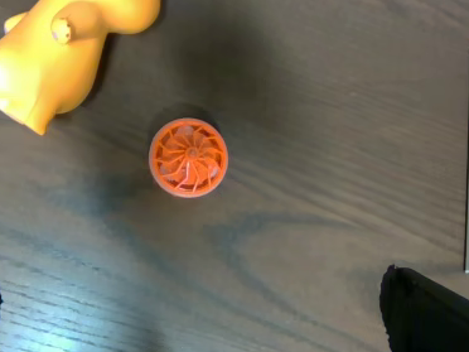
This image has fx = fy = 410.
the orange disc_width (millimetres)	51
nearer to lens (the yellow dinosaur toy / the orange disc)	yellow dinosaur toy
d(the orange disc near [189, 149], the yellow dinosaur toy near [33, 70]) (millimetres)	103
